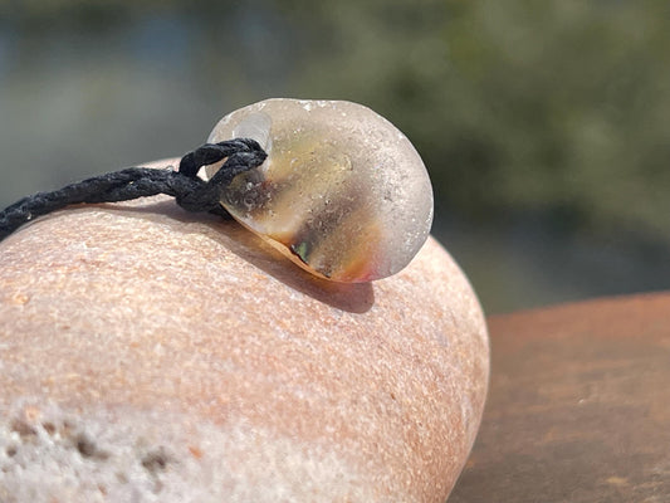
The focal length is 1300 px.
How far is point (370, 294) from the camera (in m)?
0.12
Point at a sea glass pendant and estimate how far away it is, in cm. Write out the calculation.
Location: (329, 187)
Endpoints: (221, 120), (422, 243)
Apparent size = √((422 - 221)² + (243 - 120)²) = 236 px
Real size ≈ 2.1 cm
Depth = focal length × real size / apparent size = 1300 × 2.1 / 236 = 11.6 cm
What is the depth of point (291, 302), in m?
0.11
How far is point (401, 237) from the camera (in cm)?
11.6
